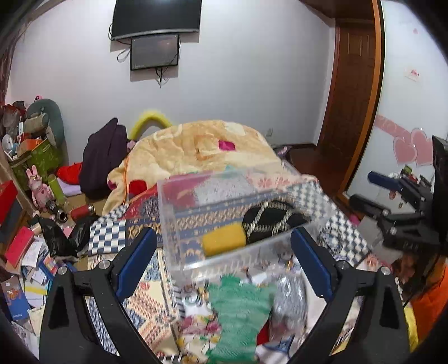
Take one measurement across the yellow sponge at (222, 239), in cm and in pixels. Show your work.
True span ≈ 6.5 cm
Edge pixels: (202, 246), (245, 232)
Span in the image = √((245 - 202)² + (246 - 232)²) = 45 px
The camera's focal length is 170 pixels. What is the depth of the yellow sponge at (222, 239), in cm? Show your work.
Distance from the camera = focal length · true span / span in the image = 170 · 6.5 / 45 = 24.6 cm
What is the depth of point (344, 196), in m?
1.293
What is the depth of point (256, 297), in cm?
15.7
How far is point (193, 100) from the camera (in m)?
1.419
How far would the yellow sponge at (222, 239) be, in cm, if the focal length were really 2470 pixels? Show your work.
Distance from the camera = focal length · true span / span in the image = 2470 · 6.5 / 45 = 356.8 cm
